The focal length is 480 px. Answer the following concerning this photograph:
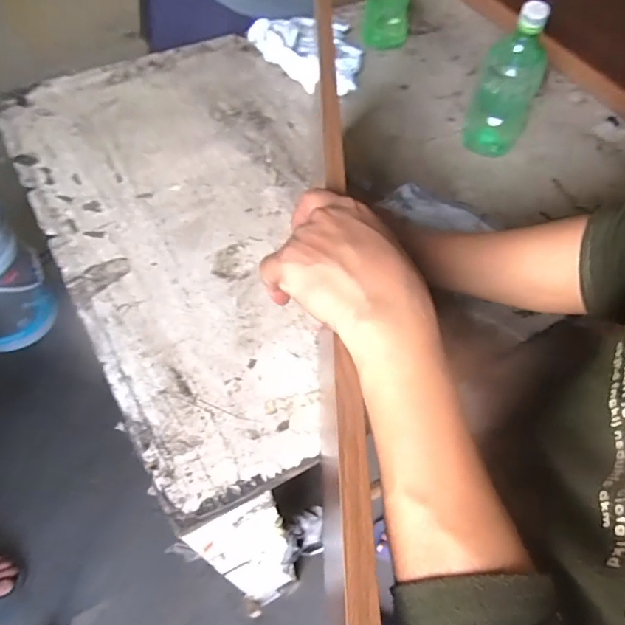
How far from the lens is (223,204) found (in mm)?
720

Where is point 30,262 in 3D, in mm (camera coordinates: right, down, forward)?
(-837, -134, 1532)

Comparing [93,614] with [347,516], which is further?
[93,614]

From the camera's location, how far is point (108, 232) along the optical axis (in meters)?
0.684

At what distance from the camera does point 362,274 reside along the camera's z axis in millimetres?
263

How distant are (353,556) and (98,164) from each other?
2.366ft

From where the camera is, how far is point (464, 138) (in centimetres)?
80.4

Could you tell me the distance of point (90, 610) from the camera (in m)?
1.103

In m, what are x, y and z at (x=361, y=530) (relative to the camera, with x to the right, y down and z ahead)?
(0.023, 0.104, 0.215)

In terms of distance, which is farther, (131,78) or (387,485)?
(131,78)

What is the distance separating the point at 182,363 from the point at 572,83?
0.841 m

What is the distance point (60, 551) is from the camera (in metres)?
1.204

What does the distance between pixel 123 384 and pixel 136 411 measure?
0.125 feet

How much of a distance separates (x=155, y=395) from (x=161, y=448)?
0.064 m

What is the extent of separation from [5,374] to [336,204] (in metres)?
1.510

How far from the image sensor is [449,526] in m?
0.205

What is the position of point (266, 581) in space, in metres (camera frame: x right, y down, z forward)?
(-0.098, 0.581, 0.979)

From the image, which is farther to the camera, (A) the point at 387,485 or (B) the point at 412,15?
(B) the point at 412,15

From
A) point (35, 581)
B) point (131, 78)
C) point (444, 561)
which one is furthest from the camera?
point (35, 581)

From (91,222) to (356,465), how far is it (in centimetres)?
59.1

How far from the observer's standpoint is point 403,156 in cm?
78.4

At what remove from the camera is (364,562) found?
0.206m

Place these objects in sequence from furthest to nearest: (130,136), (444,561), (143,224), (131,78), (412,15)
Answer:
(412,15)
(131,78)
(130,136)
(143,224)
(444,561)
